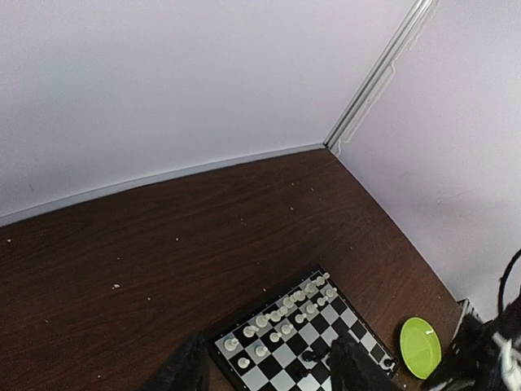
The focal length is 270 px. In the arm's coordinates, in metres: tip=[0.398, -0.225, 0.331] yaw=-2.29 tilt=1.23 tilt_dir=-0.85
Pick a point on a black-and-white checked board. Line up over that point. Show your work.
Black-and-white checked board: pixel (275, 371)
Where the gripper would land: below the image
Gap right in the image ≈ 0.130 m
Gap up in the image ≈ 0.049 m
Image right, in the arm's axes = (cos(yaw), sin(yaw)) = (cos(-2.29), sin(-2.29)) = (-0.659, -0.752)
Image up, in the arm's axes = (-sin(yaw), cos(yaw)) = (0.752, -0.659)
Move = gap right · image right + gap up · image up = 0.130 · (-0.659, -0.752) + 0.049 · (0.752, -0.659) = (-0.049, -0.130) m
Target = tip + move = (0.398, -0.225) + (-0.049, -0.130) = (0.349, -0.355) m
Distance to move = √((-0.049)² + (-0.130)²) = 0.139 m
Lined up before moving (within 0.02 m)? 0.139 ≥ 0.02, so no
